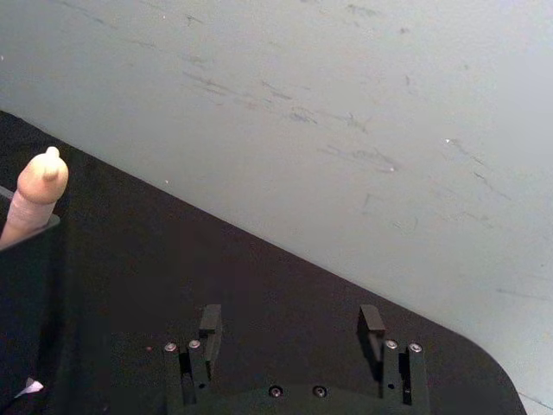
depth of the spot at pixel x=113, y=114
[centimeters] Format: JSON
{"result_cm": 45}
Using depth, how far is the spot at pixel x=529, y=308 from the spot at pixel x=270, y=314 in centimeters? Format: JSON
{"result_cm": 31}
What is the depth value of the spot at pixel x=529, y=308 in centimeters? Format: JSON
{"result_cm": 40}
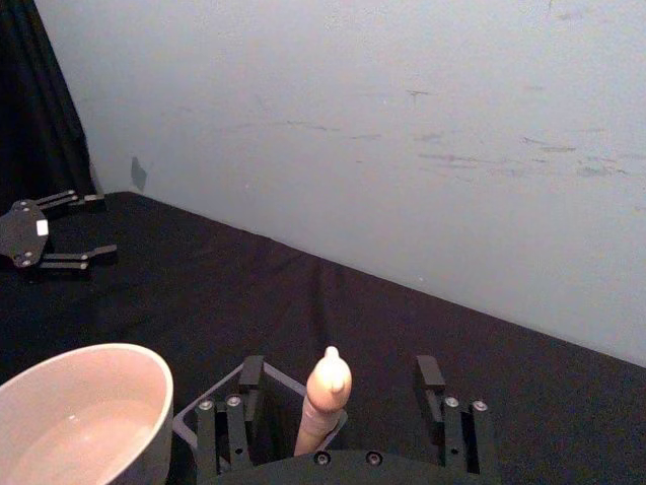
depth of the spot at pixel x=242, y=71
[centimeters] Format: JSON
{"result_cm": 51}
Using depth, how far is the spot at pixel x=87, y=318 from the spot at pixel x=596, y=110 in centimeters? Format: JSON
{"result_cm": 54}
What is the depth value of the spot at pixel x=560, y=439 in centimeters? Format: JSON
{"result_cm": 29}
